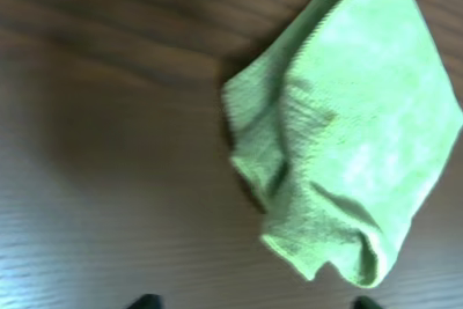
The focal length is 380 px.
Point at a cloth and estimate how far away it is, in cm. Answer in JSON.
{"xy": [346, 116], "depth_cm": 18.9}
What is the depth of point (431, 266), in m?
0.300
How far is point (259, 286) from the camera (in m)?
0.226
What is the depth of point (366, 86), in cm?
19.5
